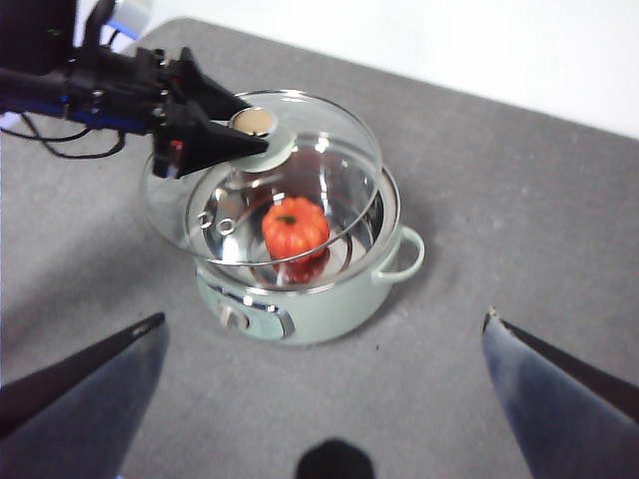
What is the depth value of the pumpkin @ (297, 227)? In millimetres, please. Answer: 513
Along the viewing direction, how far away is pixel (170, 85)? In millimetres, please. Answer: 389
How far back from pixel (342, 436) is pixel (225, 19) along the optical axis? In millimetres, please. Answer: 508
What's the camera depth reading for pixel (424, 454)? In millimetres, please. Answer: 461
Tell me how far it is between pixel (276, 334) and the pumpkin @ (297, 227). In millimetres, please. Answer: 123
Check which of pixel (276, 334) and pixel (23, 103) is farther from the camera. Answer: pixel (276, 334)
